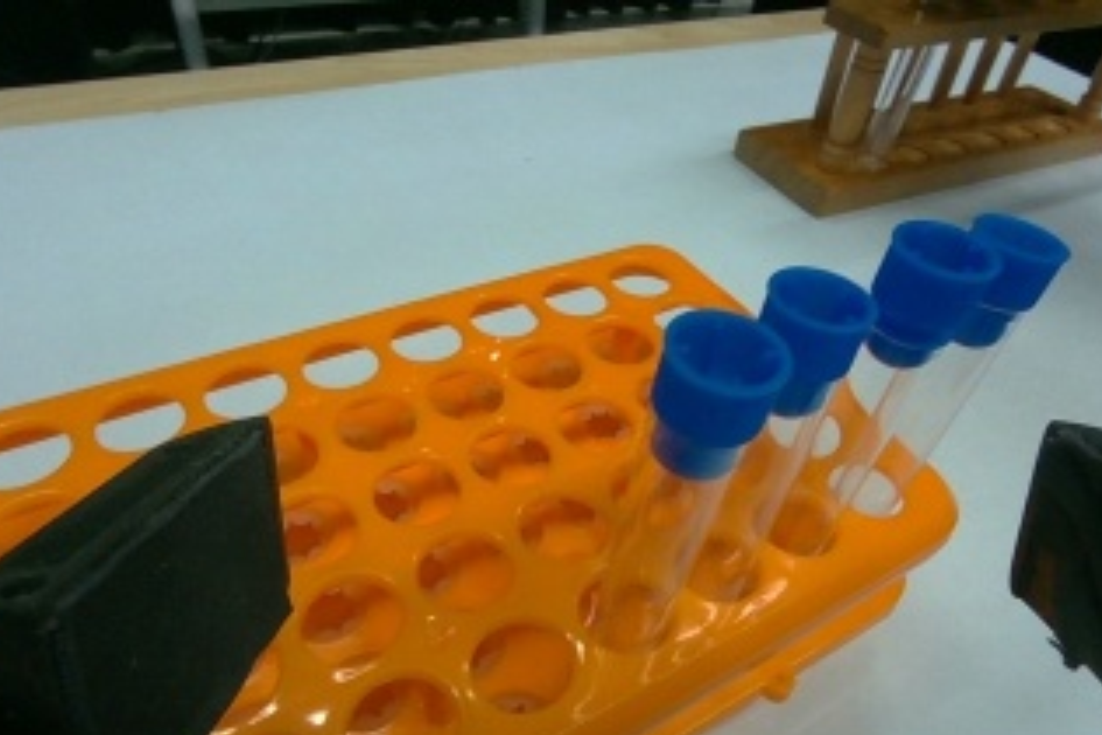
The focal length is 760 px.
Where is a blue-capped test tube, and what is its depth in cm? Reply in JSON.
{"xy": [722, 358], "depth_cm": 9.7}
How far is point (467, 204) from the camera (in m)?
0.339
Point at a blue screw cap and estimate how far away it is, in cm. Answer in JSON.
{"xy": [939, 267], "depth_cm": 11.8}
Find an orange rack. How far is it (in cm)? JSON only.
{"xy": [435, 719], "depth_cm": 12.9}
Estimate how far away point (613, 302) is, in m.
0.214
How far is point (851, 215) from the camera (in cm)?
36.7
